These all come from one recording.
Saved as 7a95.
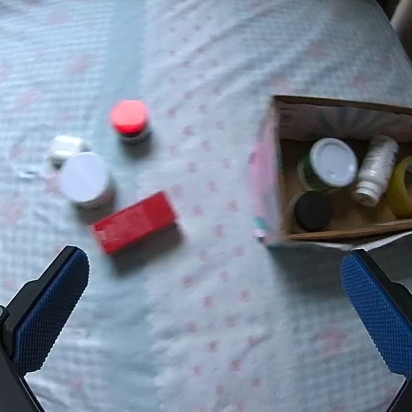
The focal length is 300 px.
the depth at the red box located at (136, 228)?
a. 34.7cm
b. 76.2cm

a

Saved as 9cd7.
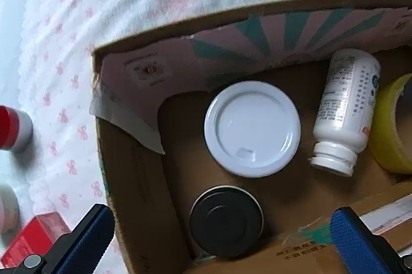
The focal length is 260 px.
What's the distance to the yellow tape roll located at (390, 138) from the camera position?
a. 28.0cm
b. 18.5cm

b

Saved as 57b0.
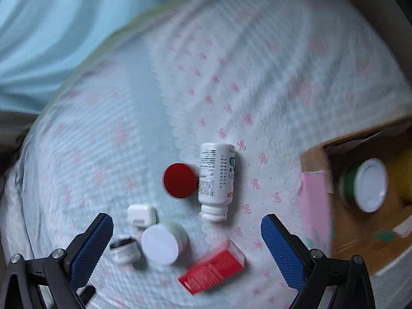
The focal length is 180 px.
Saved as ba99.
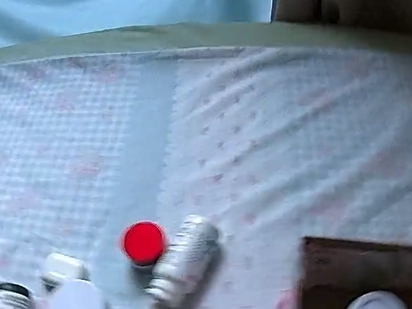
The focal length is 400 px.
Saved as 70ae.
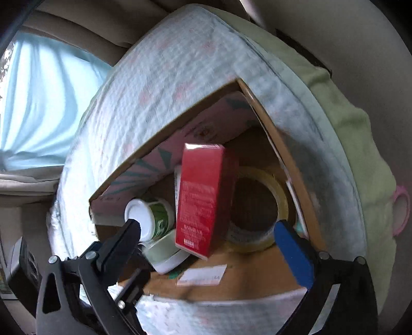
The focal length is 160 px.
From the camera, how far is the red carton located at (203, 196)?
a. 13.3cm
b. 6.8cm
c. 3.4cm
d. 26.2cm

a

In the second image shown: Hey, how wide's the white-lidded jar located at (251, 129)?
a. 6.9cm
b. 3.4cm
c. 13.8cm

a

